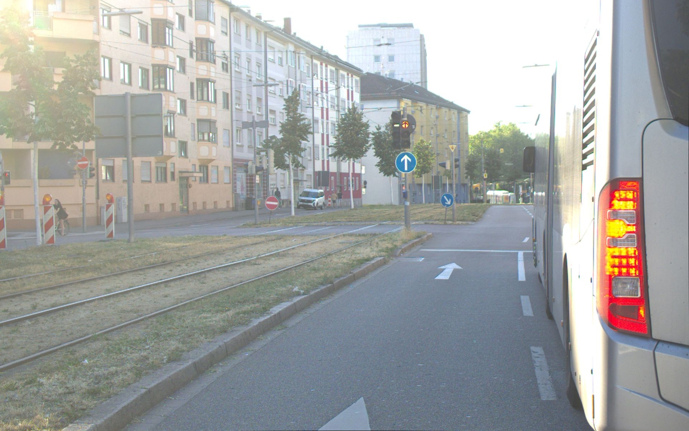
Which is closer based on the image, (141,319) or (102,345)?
(102,345)

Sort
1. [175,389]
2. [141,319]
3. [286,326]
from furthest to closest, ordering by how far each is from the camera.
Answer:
[141,319] > [286,326] > [175,389]

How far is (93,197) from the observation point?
206 ft

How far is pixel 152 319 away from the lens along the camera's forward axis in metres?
14.2

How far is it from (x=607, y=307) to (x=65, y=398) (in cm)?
441

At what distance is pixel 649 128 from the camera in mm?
5220

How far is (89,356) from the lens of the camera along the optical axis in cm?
1110

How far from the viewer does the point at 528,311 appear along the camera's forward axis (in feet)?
51.7

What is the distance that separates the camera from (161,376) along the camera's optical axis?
9291 mm

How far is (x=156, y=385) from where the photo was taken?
8856 millimetres

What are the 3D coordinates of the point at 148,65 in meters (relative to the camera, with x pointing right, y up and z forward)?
(-11.32, 8.43, 71.86)

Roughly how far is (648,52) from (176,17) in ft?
236

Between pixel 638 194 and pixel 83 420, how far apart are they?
3877 mm

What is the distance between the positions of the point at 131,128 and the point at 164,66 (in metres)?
39.9

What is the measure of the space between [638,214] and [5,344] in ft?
28.1

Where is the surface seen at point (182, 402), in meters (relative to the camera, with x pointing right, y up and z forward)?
(-1.16, -1.38, 8.92)

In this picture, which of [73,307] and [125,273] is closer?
[73,307]

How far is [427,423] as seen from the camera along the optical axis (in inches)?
322

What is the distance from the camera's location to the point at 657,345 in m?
5.22

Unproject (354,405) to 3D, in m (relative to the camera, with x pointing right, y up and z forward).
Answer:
(0.09, -1.38, 8.80)

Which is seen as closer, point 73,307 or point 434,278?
point 73,307

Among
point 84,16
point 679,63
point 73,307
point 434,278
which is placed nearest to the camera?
point 679,63

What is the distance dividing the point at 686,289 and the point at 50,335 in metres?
9.10
